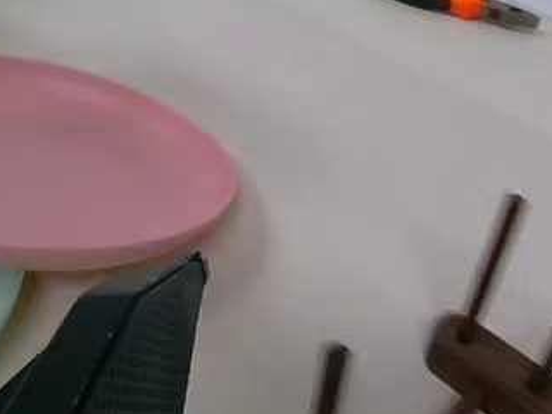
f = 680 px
farthest of the spot at [61, 128] and the spot at [476, 378]: The spot at [61, 128].
farthest of the spot at [535, 375] and the spot at [261, 181]: The spot at [261, 181].
farthest of the spot at [401, 123] and the spot at [25, 302]: The spot at [401, 123].
the spot at [66, 290] depth: 30 cm.
the spot at [401, 123] / the spot at [66, 290] distance: 25 cm.
